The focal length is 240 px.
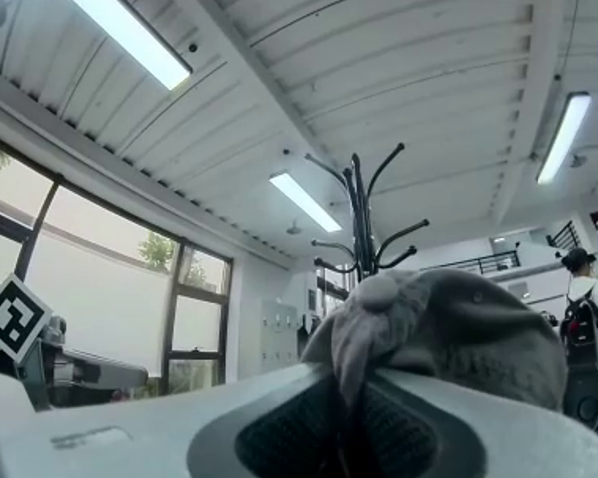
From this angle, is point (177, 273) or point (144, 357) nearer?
point (144, 357)

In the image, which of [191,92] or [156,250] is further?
[156,250]

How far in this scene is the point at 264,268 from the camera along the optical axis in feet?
13.145

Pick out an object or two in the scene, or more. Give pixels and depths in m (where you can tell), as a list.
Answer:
- cap [469,330]
- coat stand [365,212]: 0.599 m

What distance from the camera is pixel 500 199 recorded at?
2365 mm

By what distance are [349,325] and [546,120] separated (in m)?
2.612

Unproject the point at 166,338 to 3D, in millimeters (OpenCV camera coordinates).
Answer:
(-1609, 1145, 2609)

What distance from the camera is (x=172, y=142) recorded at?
2075mm

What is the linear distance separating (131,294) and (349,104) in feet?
9.572

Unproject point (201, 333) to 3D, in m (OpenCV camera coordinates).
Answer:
(-1.340, 1.240, 3.030)

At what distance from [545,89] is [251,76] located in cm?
204.2

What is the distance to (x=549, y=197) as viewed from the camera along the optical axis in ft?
7.154

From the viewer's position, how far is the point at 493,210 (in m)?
2.710

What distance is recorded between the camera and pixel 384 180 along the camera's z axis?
2434mm

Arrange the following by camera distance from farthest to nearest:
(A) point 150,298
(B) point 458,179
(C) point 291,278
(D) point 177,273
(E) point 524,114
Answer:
(C) point 291,278 → (D) point 177,273 → (A) point 150,298 → (B) point 458,179 → (E) point 524,114

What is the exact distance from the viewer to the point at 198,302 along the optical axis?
311.4 cm

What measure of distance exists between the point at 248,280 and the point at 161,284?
49.32 inches

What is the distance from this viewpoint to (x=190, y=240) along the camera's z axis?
126.94 inches
